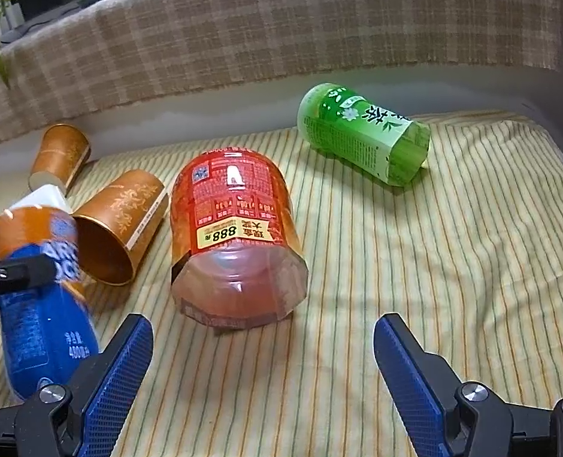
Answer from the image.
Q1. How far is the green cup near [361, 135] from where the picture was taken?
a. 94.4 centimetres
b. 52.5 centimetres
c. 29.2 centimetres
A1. c. 29.2 centimetres

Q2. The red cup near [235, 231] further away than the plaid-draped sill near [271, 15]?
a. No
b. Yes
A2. a. No

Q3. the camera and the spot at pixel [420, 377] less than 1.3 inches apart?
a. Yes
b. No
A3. b. No

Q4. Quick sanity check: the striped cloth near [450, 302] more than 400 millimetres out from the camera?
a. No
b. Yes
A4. a. No

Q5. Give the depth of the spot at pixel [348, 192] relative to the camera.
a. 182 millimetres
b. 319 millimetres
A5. b. 319 millimetres

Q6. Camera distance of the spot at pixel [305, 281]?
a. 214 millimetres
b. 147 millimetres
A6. a. 214 millimetres

